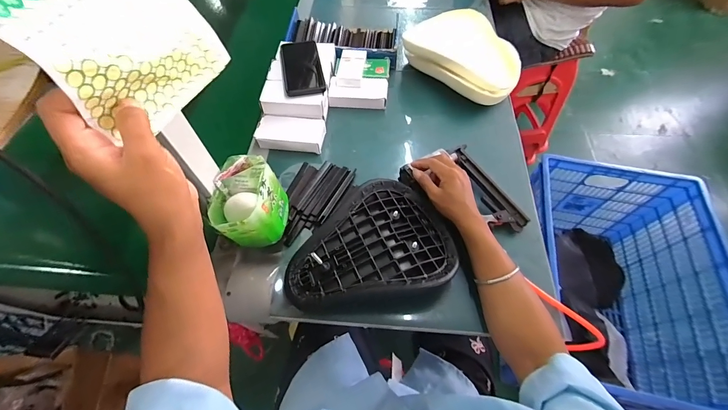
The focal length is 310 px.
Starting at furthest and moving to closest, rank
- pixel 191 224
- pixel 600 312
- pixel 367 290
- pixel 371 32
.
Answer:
pixel 600 312 → pixel 371 32 → pixel 367 290 → pixel 191 224

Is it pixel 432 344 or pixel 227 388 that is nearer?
pixel 227 388

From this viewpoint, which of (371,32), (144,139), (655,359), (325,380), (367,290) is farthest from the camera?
(655,359)

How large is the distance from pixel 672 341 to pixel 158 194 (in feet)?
4.821

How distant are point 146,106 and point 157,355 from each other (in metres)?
0.220

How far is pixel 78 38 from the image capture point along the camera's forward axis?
0.199 m

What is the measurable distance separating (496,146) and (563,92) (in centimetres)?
81.4

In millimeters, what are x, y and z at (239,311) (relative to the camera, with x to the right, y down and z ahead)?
(-187, 160, 468)

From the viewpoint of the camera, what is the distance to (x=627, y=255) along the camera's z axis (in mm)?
1257

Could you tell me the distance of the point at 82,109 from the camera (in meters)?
0.215

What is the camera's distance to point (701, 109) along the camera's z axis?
1648 millimetres

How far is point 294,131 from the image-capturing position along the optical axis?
615mm

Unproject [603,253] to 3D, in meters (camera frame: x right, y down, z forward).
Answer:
(0.993, 0.202, 1.299)

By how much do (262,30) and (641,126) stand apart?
1972 mm

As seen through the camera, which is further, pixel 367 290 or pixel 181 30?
pixel 367 290

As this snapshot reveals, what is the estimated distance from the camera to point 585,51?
105.0 centimetres

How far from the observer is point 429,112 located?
75.7 centimetres

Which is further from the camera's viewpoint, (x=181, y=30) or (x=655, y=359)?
(x=655, y=359)

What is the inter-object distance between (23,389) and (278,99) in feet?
3.729

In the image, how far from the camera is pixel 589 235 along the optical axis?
1.327 m

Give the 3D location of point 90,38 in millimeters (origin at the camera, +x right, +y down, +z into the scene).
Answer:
(-180, -110, 206)

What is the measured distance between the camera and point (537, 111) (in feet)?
4.917

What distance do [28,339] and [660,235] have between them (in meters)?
1.622
